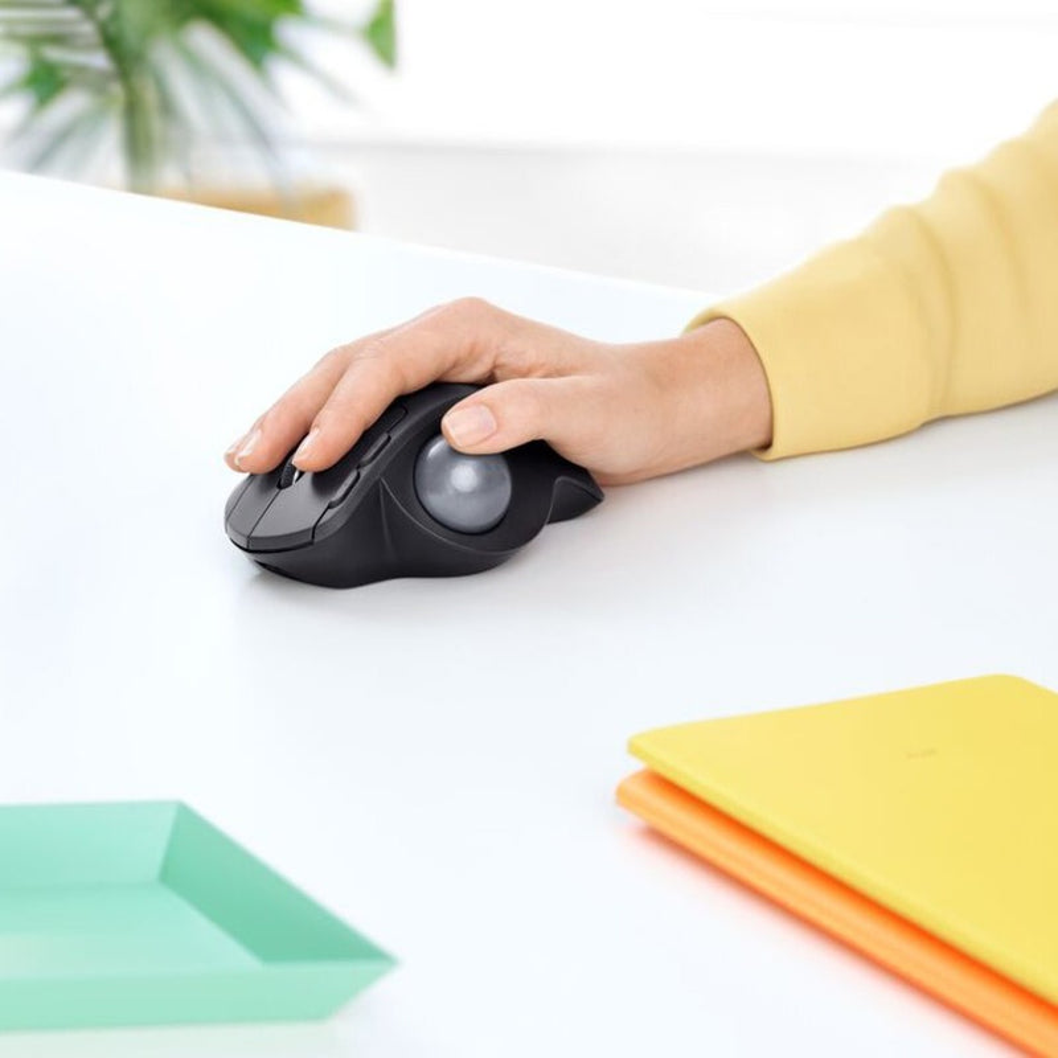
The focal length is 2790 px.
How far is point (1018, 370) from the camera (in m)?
1.05
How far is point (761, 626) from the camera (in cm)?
84.6
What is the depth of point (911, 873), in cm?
68.2
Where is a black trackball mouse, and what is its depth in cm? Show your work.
Location: (404, 503)
Edge pixels: (224, 527), (591, 476)
Span in the image = sqrt((591 - 224)**2 + (527 - 476)**2) = 371 px
True span ~ 11.7 cm
Distance from the camera = focal length * true span / span in the image = 2790 * 11.7 / 371 = 88.0 cm
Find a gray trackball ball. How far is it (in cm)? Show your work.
Location: (462, 487)
Edge pixels: (417, 459), (505, 513)
Span in the image = sqrt((505 - 417)**2 + (513 - 459)**2) = 103 px
True span ~ 3.3 cm
Distance from the camera = focal length * true span / span in the image = 2790 * 3.3 / 103 = 89.4 cm
